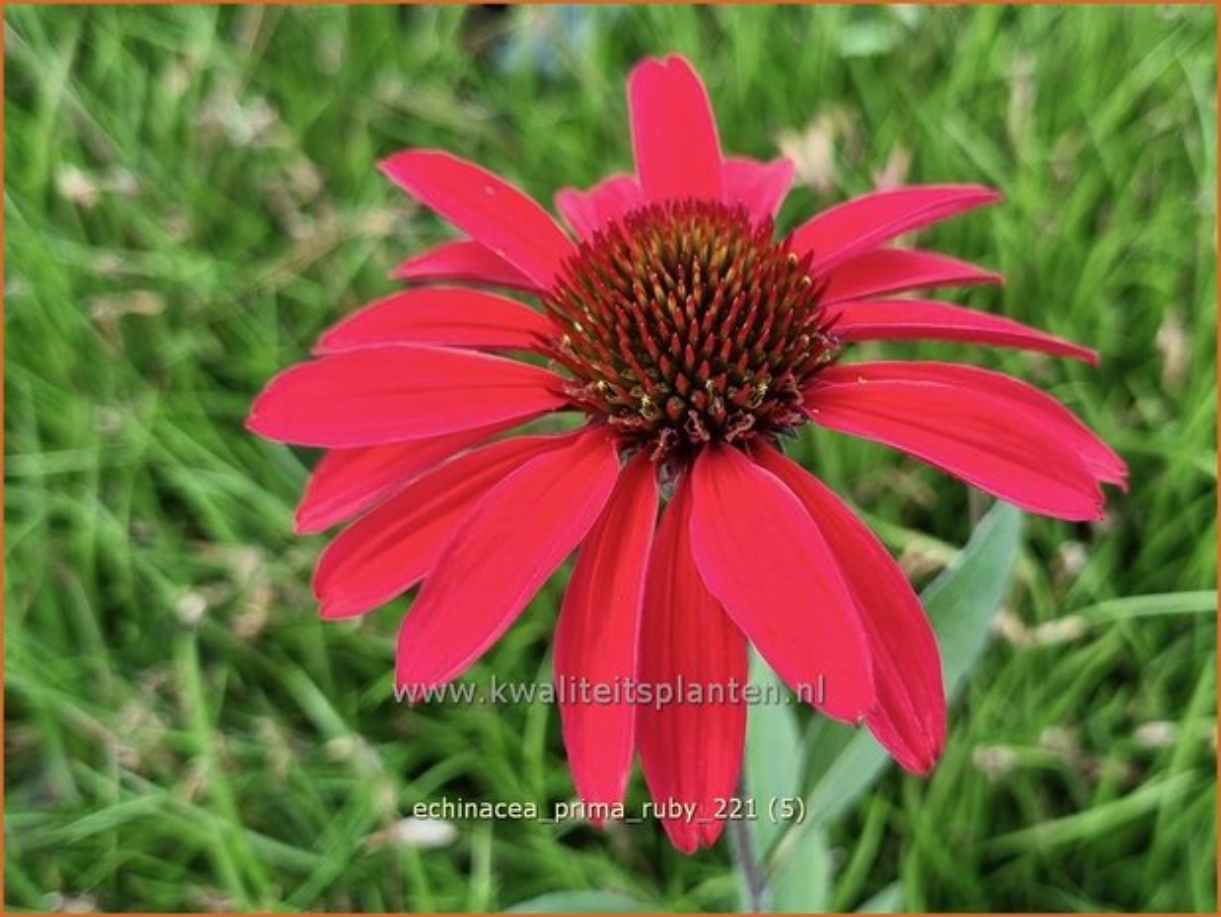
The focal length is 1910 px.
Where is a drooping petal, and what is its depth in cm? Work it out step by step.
Position in the image: (681, 667)
Edges: (681, 482), (697, 845)
Span in pixels = √((697 - 681)² + (845 - 482)²) = 363 px
True span ≈ 3.8 cm
Depth = focal length × true span / span in pixels = 1910 × 3.8 / 363 = 20.0 cm
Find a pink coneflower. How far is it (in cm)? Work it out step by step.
Position in the image: (651, 430)
Edges: (255, 413), (1119, 472)
Span in pixels = √((1119 - 255)² + (472 - 413)²) = 866 px
True span ≈ 9.6 cm
Depth = focal length × true span / span in pixels = 1910 × 9.6 / 866 = 21.2 cm
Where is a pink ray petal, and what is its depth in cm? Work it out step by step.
Position in the image: (606, 637)
Edges: (586, 799), (642, 452)
Span in pixels = √((642 - 586)² + (799 - 452)²) = 351 px
True span ≈ 3.7 cm
Depth = focal length × true span / span in pixels = 1910 × 3.7 / 351 = 20.1 cm
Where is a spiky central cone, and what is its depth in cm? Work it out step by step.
Position in the image: (689, 328)
Edges: (545, 302), (835, 353)
Span in pixels = √((835 - 545)² + (353 - 302)²) = 294 px
True span ≈ 3.3 cm
Depth = focal length × true span / span in pixels = 1910 × 3.3 / 294 = 21.4 cm
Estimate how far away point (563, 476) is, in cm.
20.7
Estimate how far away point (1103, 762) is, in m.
0.296
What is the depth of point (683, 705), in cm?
20.2
